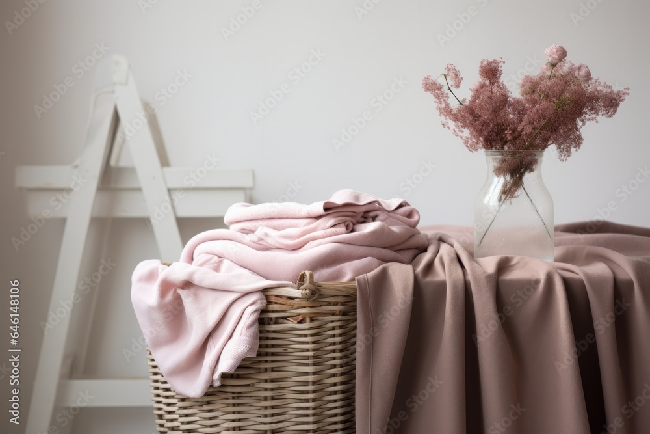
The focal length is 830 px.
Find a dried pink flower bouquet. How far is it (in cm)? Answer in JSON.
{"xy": [525, 113], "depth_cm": 152.3}
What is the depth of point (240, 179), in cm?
220.2
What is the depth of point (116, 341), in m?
2.354
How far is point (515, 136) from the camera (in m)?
1.530
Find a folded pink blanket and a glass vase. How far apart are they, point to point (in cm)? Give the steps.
Folded pink blanket: pixel (251, 263), depth ≈ 146.8 cm
Glass vase: pixel (514, 207), depth ≈ 157.4 cm
Difference across the image ≈ 49.8 cm
Depth difference = 157.4 − 146.8 = 10.6 cm
Straight-line distance = √(difference across the image² + depth difference²) = √(49.8² + 10.6²) = 50.9 cm
